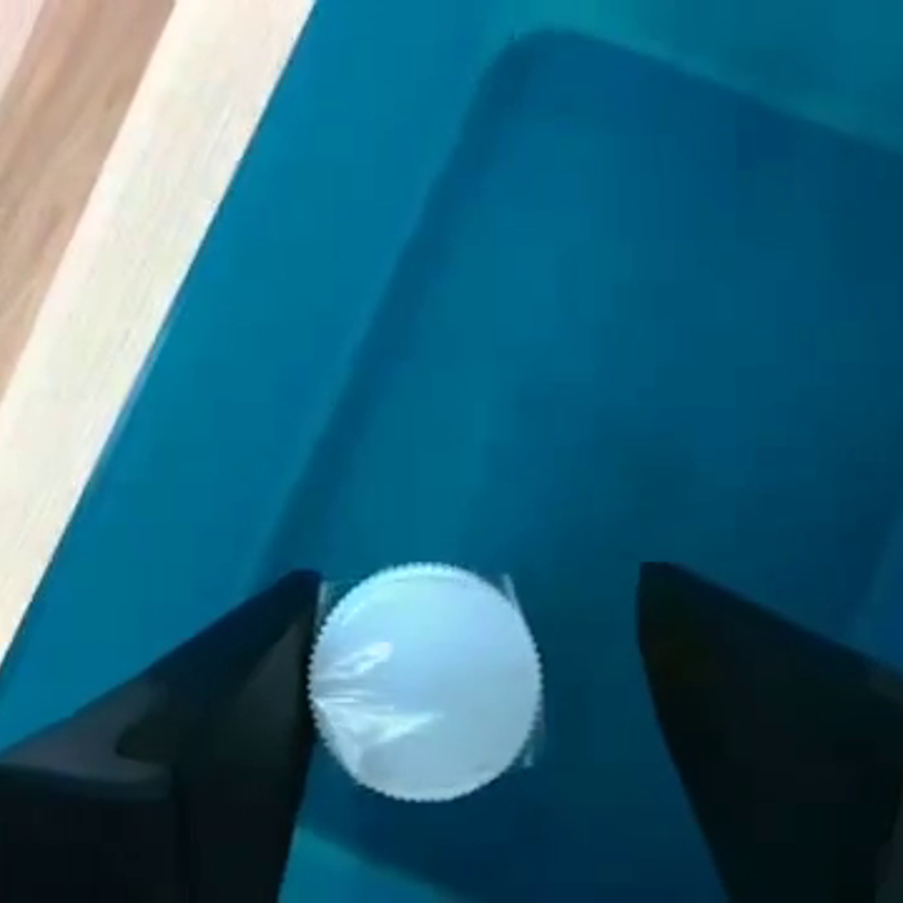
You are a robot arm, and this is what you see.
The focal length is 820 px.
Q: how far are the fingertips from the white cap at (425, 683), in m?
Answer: 0.022 m
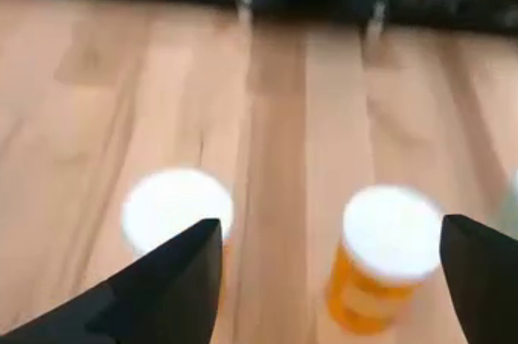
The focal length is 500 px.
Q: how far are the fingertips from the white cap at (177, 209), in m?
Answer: 0.104 m
